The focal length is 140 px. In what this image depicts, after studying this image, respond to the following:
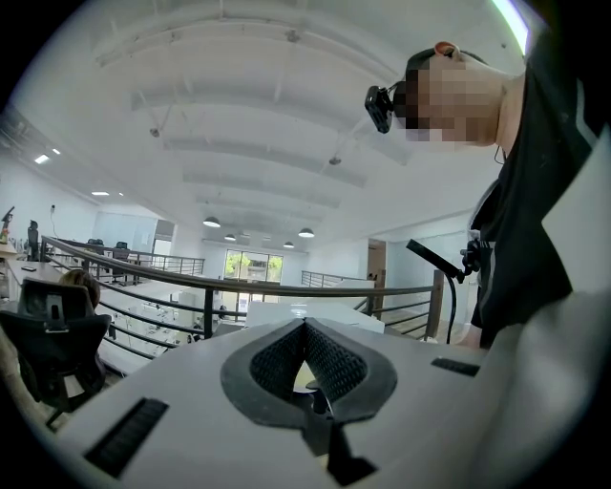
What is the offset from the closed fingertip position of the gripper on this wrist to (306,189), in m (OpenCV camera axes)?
(0.019, -1.765, 4.073)

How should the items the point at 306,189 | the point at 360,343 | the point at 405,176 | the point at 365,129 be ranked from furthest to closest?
the point at 306,189 → the point at 405,176 → the point at 365,129 → the point at 360,343

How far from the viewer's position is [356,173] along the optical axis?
3.39 metres

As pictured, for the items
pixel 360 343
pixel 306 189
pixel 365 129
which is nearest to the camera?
pixel 360 343

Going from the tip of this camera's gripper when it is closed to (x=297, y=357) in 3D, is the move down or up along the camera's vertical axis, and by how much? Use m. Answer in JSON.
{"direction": "down", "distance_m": 0.027}

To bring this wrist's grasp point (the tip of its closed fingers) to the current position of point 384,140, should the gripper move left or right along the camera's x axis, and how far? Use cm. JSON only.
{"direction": "right", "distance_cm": 157.0}

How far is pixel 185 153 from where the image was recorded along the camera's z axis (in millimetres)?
2657

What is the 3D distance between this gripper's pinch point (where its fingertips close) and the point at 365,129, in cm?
325.6

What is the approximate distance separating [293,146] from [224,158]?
1796 millimetres

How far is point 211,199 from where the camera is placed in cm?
440.2

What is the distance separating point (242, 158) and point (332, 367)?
4.11 metres

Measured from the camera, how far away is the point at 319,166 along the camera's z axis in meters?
3.33

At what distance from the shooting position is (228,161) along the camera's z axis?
10.390ft

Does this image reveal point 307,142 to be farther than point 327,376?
Yes

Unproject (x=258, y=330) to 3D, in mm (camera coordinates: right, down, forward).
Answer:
(-29, 51, 77)

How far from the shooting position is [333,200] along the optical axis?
179.71 inches

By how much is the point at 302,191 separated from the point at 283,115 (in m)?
2.35

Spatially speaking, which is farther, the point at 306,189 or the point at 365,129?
the point at 306,189

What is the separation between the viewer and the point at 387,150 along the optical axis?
99.30 inches

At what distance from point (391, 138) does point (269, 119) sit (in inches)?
94.63

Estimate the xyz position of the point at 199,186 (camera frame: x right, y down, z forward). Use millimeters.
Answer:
(-3412, -1900, 3796)

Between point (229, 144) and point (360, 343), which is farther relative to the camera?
point (229, 144)

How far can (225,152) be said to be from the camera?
2.88 metres

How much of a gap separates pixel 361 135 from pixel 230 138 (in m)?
2.75

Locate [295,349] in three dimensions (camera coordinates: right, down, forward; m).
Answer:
(-0.007, 0.071, 0.087)

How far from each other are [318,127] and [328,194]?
2.16 m

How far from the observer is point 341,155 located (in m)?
2.90
